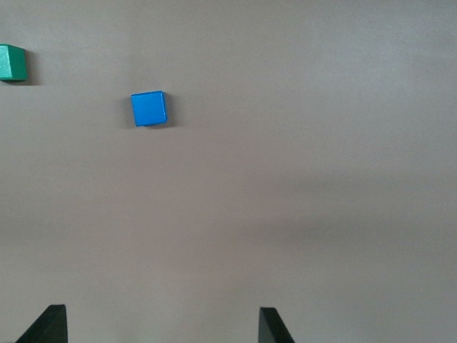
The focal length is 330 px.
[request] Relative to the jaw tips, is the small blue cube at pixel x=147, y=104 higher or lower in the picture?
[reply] higher
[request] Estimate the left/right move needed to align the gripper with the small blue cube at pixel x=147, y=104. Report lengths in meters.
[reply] left: 0.050 metres
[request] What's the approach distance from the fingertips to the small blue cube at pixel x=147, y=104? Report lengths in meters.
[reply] about 0.372 metres
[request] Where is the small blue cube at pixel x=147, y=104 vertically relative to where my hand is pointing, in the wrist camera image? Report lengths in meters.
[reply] up: 0.160 metres
